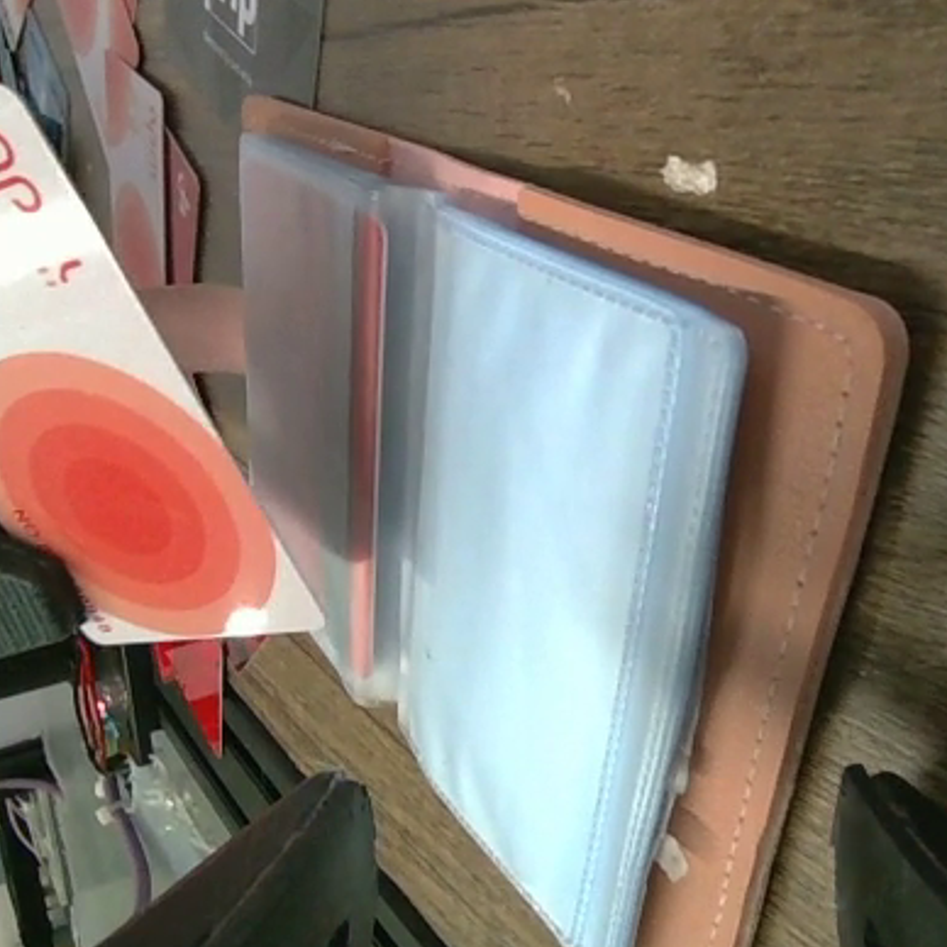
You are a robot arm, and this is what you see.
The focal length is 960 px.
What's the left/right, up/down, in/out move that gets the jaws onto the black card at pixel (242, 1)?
It's 74 millimeters left, 79 millimeters up and 143 millimeters forward.
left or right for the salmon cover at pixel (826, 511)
Pretty sure it's right.
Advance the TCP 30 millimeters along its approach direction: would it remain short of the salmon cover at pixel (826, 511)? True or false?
false
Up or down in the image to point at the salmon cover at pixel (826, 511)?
It has to go up to point at the salmon cover at pixel (826, 511).
